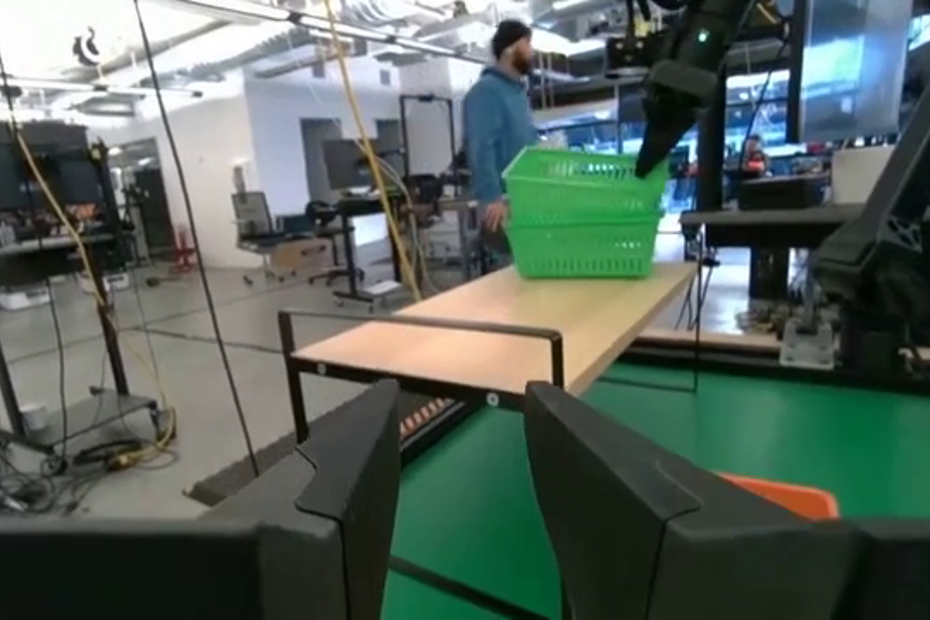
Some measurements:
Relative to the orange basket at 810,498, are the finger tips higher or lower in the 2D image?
Higher.
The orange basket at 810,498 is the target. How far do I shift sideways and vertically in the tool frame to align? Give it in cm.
22.2 centimetres to the right, 15.3 centimetres down.
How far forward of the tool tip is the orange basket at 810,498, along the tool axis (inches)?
6.6 inches.
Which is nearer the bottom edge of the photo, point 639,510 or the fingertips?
Point 639,510.
